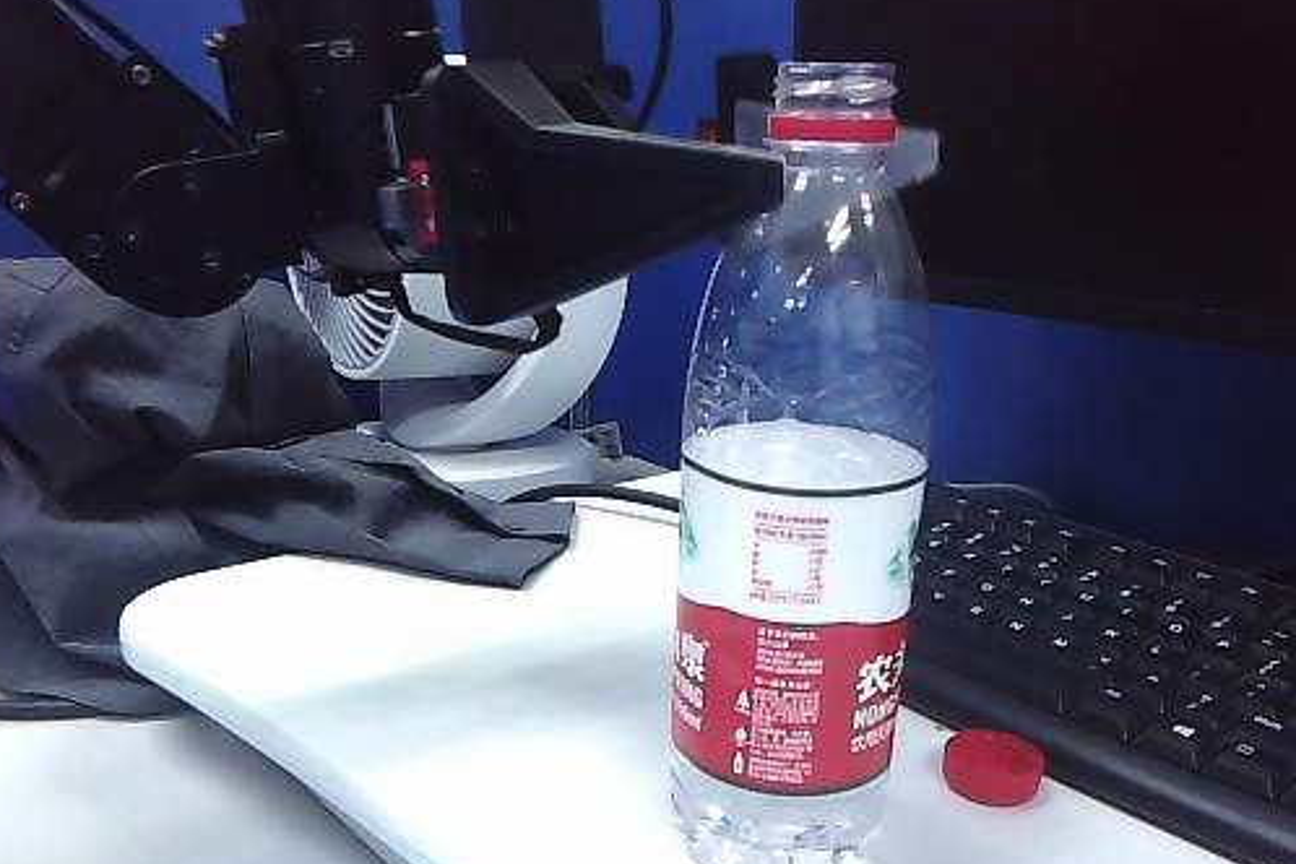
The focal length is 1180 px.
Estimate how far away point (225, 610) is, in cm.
53.0
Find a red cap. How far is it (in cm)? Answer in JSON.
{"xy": [992, 763], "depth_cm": 39.9}
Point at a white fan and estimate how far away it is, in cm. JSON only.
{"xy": [469, 370], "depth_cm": 76.2}
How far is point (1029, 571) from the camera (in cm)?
51.1
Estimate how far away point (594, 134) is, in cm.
27.9
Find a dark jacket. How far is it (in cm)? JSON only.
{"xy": [105, 461], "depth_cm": 58.0}
